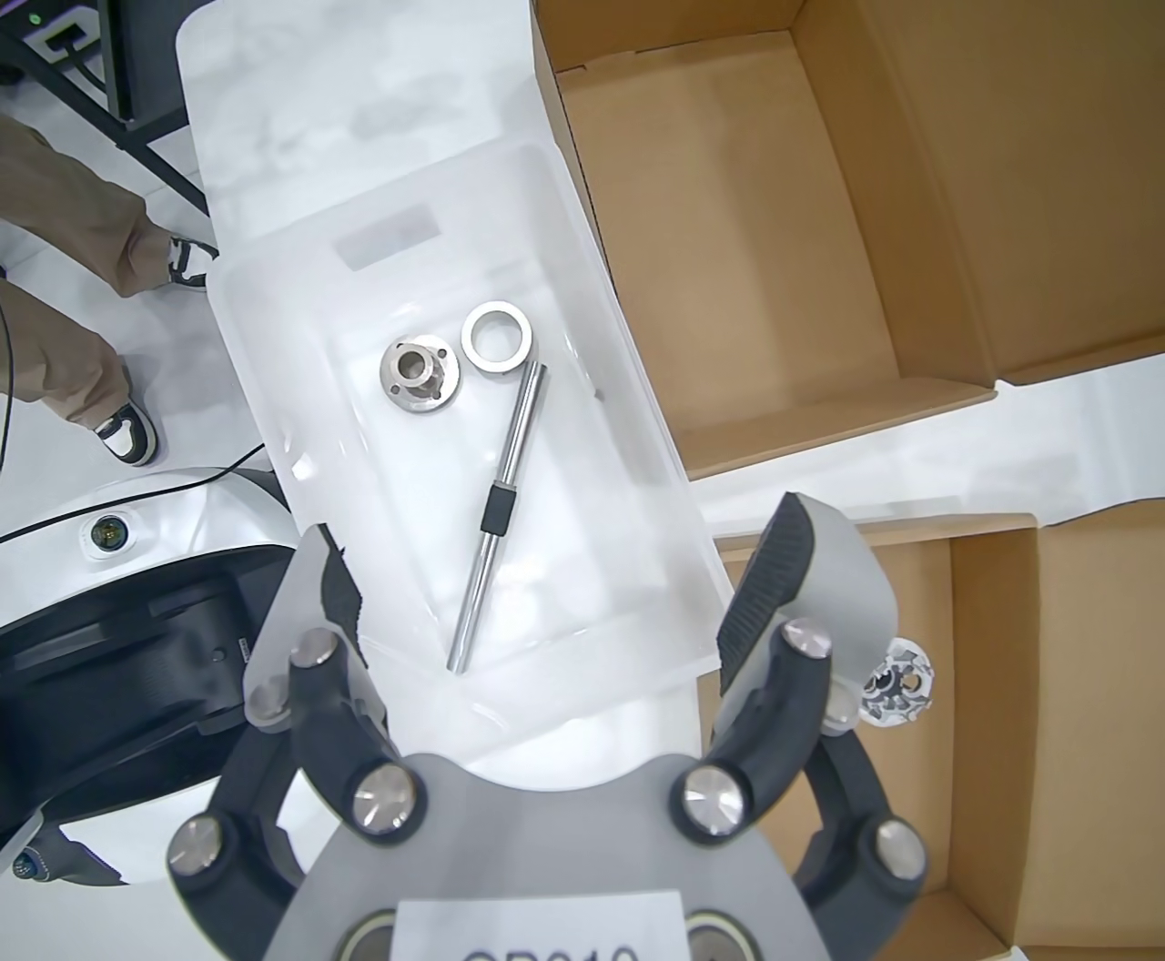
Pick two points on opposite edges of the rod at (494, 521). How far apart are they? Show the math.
Physical size ≈ 22.8 cm
Edge pixels: (455, 672), (537, 362)
Size in the image = √((537 - 455)² + (672 - 362)²) = 321 px
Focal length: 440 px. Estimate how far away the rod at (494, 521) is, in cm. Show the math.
Distance = focal length × physical size / size in the image = 440 × 22.8 / 321 = 31.3 cm
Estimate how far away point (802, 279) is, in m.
0.315
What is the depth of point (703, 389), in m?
0.317
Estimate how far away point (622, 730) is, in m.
0.316
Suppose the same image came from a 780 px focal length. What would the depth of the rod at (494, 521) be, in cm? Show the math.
Distance = focal length × physical size / size in the image = 780 × 22.8 / 321 = 55.4 cm
